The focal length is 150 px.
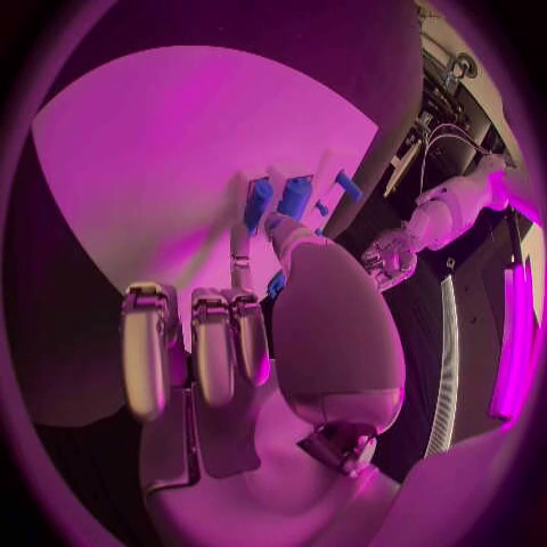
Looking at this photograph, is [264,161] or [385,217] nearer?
[264,161]

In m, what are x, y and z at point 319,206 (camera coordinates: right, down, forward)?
(0.075, -0.081, 0.221)

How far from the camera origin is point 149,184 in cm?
6.6

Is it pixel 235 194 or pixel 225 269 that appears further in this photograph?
pixel 225 269

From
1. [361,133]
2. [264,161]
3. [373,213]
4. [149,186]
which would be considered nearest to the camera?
[149,186]

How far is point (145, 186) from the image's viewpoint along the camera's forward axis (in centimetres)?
6.5

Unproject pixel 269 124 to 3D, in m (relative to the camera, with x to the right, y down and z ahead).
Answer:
(-0.001, -0.087, 0.094)

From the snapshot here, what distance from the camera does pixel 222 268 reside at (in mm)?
179

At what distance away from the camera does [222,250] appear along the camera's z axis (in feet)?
0.515

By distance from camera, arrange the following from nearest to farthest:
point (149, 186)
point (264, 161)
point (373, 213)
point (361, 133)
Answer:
point (149, 186)
point (264, 161)
point (361, 133)
point (373, 213)

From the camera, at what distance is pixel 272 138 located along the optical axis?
104 mm

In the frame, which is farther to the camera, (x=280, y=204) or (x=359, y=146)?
(x=359, y=146)

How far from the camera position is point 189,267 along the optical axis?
0.445ft

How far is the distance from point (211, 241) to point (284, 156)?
0.301 ft

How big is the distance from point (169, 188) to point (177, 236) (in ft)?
0.112

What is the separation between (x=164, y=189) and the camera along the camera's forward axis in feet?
0.249

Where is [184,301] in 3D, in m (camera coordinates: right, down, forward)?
(-0.102, 0.027, 0.163)

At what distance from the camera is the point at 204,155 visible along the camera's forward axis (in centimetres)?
8.1

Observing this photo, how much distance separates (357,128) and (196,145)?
0.217 m

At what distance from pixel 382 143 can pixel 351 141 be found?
0.208 m

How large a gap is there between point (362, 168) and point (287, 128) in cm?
29.0

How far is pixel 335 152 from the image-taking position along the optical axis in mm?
170

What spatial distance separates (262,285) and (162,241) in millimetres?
250
